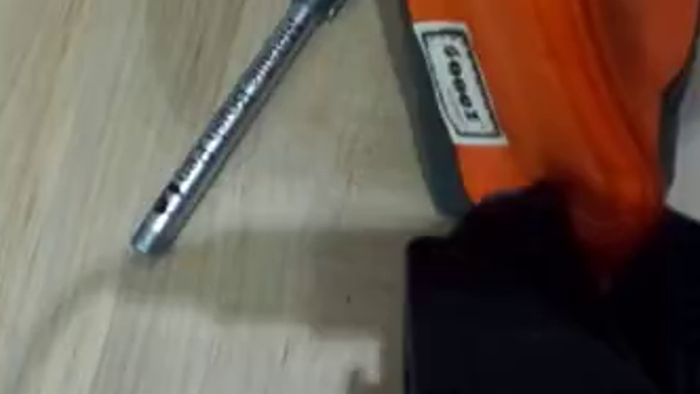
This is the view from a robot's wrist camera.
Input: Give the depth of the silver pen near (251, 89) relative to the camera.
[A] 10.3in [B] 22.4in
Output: [A] 10.3in
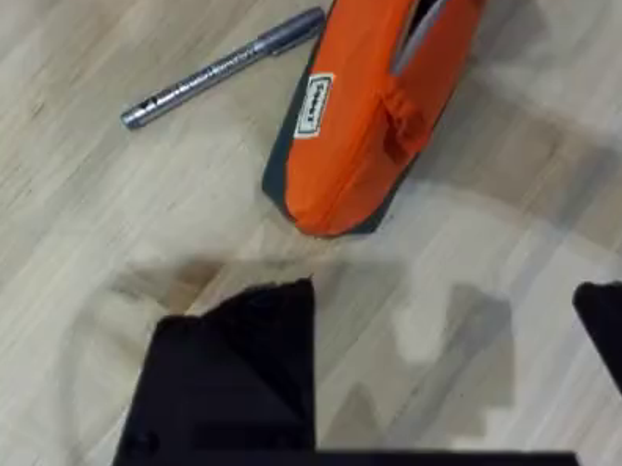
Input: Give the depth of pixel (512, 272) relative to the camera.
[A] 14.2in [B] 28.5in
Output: [A] 14.2in
